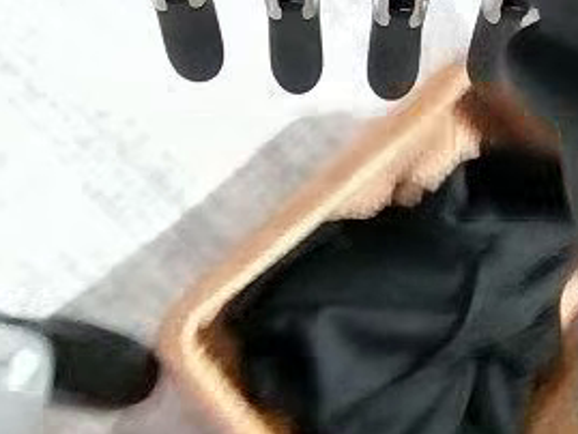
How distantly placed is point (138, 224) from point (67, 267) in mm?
66

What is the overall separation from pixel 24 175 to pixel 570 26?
0.552m

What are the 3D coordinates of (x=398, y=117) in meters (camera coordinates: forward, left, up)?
(0.530, -0.088, 0.080)

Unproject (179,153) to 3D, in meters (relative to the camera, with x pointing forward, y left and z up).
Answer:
(0.593, 0.095, 0.055)

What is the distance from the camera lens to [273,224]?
461 mm

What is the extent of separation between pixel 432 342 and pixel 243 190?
0.246 m

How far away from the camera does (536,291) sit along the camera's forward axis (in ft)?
1.682

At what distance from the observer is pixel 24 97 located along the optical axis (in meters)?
0.561

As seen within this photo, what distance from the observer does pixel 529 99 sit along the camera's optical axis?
2.77 inches

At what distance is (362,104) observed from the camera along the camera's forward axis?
25.52 inches

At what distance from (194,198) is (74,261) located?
11.1 cm

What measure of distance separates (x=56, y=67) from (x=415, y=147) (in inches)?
11.92

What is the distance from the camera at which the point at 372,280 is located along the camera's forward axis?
0.441 metres

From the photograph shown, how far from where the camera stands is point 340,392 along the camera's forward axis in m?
0.405

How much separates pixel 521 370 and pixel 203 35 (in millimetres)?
471

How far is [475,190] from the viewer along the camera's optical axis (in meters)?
0.537

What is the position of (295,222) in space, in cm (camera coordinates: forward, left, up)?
(40.6, -0.4, -0.3)

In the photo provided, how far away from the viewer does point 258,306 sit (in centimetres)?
44.1
